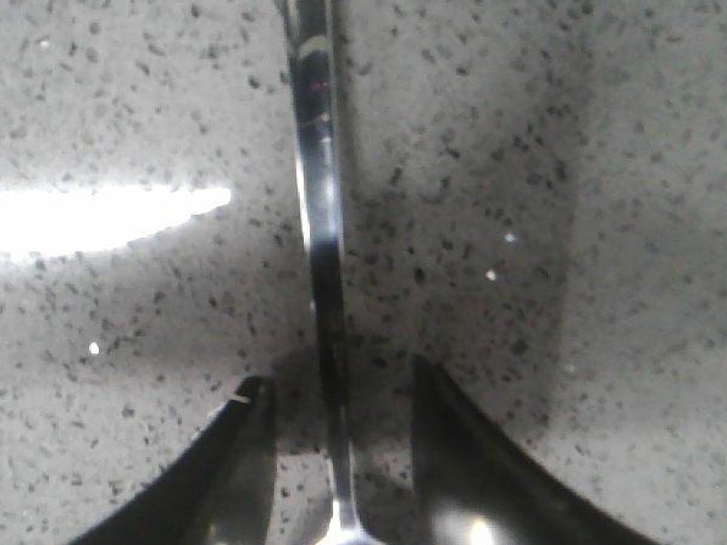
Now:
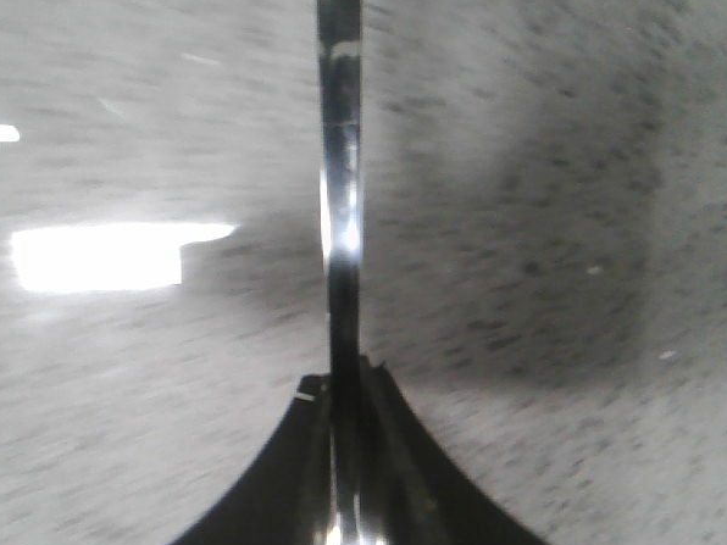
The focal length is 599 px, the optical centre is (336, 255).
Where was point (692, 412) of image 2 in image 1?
[593, 428]
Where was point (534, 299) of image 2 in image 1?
[423, 309]
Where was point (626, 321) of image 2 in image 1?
[524, 332]
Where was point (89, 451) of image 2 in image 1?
out of view
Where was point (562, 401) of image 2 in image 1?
hidden
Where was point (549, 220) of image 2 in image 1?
[439, 219]
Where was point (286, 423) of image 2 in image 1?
on the gripper
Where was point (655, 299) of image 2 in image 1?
[556, 308]
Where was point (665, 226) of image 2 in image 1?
[568, 226]
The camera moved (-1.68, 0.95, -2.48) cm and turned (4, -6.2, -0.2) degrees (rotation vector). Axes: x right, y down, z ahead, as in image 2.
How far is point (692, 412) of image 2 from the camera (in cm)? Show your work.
In image 1: (593, 428)
Lens distortion: small
Without the rotation = (593, 428) rotated by (-4, 6.2, 0.2) degrees = (681, 487)
Disparity in y = 487 − 412 = 75 px
Pixels from centre = 487 − 255 = 232 px
Depth = (focal length × move down − pixels from centre × move ahead) / disparity = (599 × 0.95 − 232 × (-2.48)) / 75 = (569.05 − (-575.36)) / 75 = 1144.41 / 75 = 15.3 cm
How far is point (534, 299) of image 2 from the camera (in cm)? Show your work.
In image 1: (423, 309)
Lens distortion: small
Without the rotation = (423, 309) rotated by (-4, 6.2, 0.2) degrees = (491, 354)
Disparity in y = 354 − 299 = 55 px
Pixels from centre = 354 − 255 = 99 px
Depth = (focal length × move down − pixels from centre × move ahead) / disparity = (599 × 0.95 − 99 × (-2.48)) / 55 = (569.05 − (-245.52)) / 55 = 814.57 / 55 = 14.8 cm
